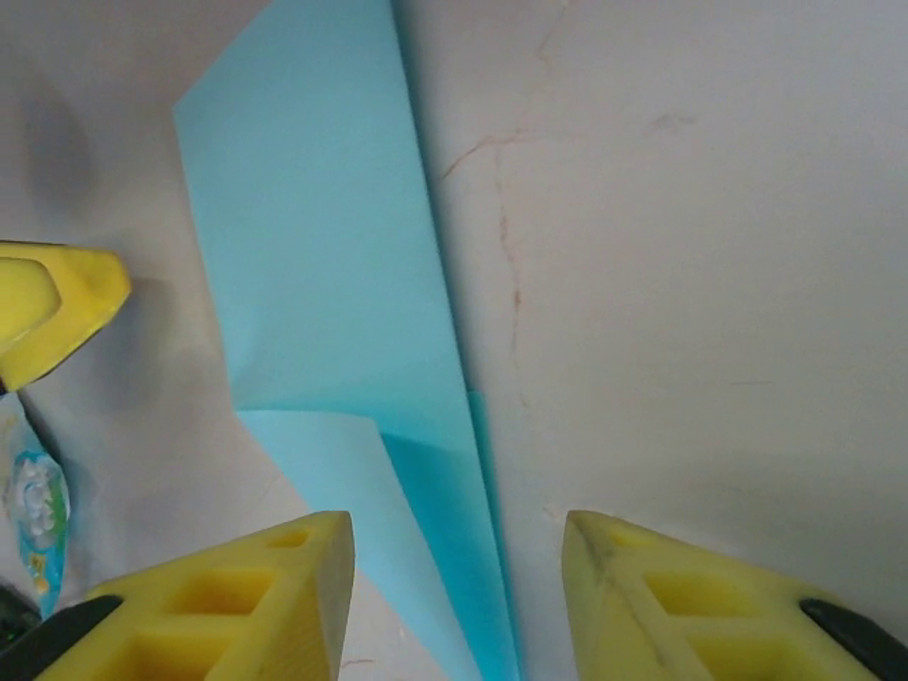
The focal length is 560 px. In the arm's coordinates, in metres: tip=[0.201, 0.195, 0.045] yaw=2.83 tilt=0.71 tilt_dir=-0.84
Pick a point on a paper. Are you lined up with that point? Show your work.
Paper: pixel (298, 135)
Where the gripper would land, going straight down: (555, 477)
Gap right in the picture ≈ -0.082 m
Gap up in the picture ≈ 0.083 m
Picture right, in the arm's axes = (cos(yaw), sin(yaw)) = (cos(2.83), sin(2.83)) = (-0.952, 0.307)
Picture up, in the arm's axes = (-sin(yaw), cos(yaw)) = (-0.307, -0.952)
Move = gap right · picture right + gap up · picture up = -0.082 · (-0.952, 0.307) + 0.083 · (-0.307, -0.952) = (0.053, -0.104) m
New position = tip + move = (0.201, 0.195) + (0.053, -0.104) = (0.254, 0.091) m
Distance to move = √(0.053² + (-0.104)²) = 0.117 m
Lined up (within 0.02 m)? 0.117 ≥ 0.02, so no
